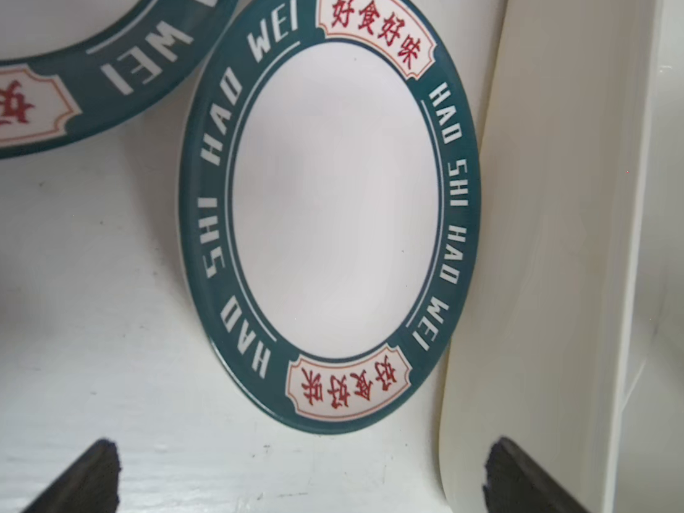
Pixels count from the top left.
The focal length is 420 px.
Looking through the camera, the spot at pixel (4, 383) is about 10.7 cm away.
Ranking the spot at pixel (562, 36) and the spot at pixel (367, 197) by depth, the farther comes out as the spot at pixel (562, 36).
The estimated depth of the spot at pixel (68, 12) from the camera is 10.4 cm.
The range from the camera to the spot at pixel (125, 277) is 12.8 cm.
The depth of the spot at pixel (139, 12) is 11.5 cm.
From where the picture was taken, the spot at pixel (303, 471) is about 19.1 cm away.
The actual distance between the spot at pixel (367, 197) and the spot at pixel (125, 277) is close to 11.6 cm.
